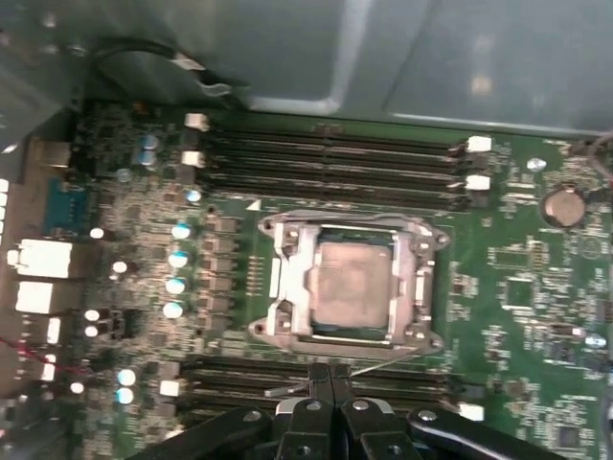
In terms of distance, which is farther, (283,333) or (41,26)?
(283,333)

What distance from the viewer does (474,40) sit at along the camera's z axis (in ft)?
0.449

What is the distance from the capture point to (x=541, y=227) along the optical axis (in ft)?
0.684

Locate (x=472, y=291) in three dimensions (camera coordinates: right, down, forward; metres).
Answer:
(0.091, 0.031, 0.205)

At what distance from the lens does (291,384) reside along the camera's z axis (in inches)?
7.68

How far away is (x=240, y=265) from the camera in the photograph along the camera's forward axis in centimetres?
20.5

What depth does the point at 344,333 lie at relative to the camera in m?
0.200

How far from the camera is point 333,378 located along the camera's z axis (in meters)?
0.139

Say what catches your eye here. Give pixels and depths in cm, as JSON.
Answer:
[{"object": "motherboard", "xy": [517, 278], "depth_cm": 20.6}, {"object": "cpu cover", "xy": [414, 287], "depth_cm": 19.9}]

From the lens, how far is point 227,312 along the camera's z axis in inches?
7.96

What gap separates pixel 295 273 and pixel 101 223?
10.9cm

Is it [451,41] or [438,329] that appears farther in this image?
[438,329]

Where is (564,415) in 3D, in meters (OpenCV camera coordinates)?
(0.139, 0.097, 0.200)

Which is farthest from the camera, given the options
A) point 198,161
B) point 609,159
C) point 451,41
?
point 609,159

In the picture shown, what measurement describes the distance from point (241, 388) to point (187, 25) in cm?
17.0

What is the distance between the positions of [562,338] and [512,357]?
2.9 cm

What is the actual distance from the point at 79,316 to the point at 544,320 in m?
0.249

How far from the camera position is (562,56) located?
0.465 feet
